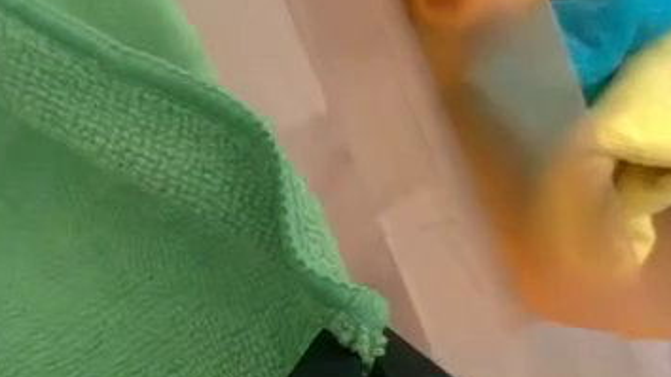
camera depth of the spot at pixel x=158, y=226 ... 186mm
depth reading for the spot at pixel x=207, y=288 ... 185mm
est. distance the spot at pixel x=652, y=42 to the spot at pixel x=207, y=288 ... 264mm
